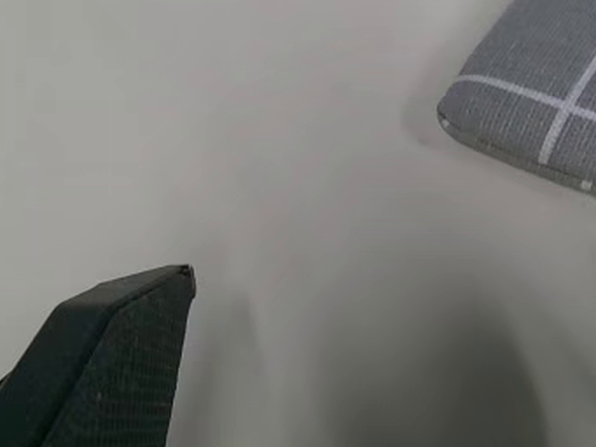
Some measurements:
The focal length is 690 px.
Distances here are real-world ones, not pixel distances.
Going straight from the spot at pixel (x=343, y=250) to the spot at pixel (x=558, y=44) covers 2.4 inches.
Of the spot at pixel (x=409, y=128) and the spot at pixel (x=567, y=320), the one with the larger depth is the spot at pixel (x=409, y=128).
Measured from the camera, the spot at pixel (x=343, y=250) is 5.3 inches away.
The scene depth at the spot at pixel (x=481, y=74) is 5.5 inches.
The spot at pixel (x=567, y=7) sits 5.7 inches from the camera.
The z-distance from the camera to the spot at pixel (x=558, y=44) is 5.4 inches.
